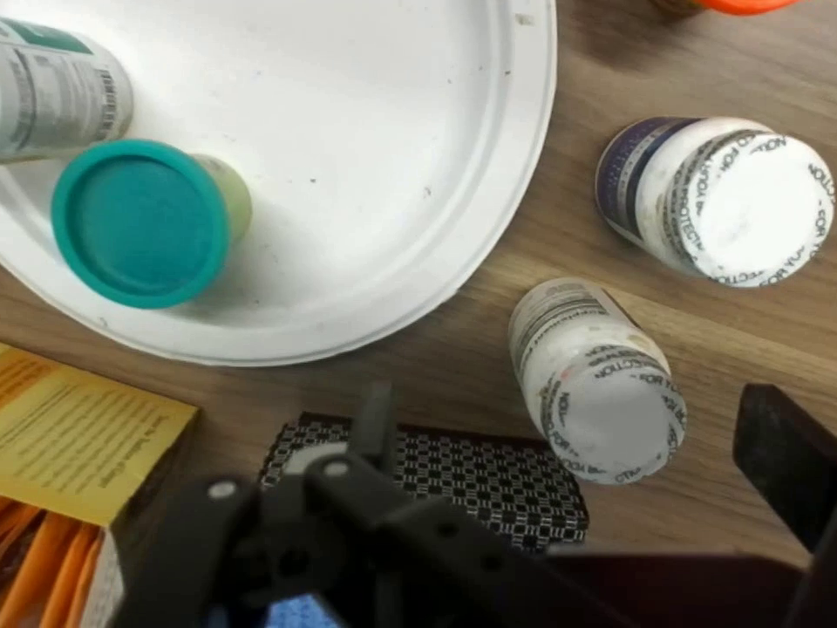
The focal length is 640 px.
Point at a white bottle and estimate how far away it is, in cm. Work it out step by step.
Position in the image: (596, 384)
Edge pixels: (533, 421), (653, 341)
Apparent size = √((653 − 533)² + (421 − 341)²) = 144 px
Real size ≈ 4.3 cm
Distance from the camera = focal length × real size ÷ apparent size = 640 × 4.3 ÷ 144 = 19.1 cm
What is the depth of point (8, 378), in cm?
23.8
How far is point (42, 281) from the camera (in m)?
0.23
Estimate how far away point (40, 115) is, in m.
0.18
